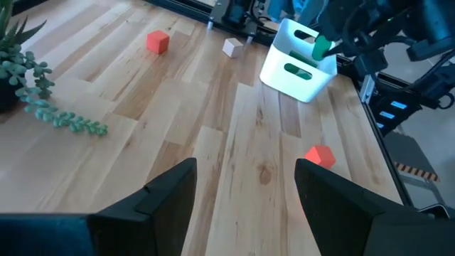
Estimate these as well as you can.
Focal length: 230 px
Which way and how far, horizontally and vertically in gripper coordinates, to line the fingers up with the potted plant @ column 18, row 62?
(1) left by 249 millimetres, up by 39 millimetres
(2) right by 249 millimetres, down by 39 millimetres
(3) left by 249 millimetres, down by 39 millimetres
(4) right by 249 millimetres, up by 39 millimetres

1

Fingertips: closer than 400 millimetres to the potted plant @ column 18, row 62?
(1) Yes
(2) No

1

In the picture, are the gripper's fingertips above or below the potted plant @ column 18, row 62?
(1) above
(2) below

2

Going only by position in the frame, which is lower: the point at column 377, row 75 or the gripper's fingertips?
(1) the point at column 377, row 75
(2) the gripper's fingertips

2

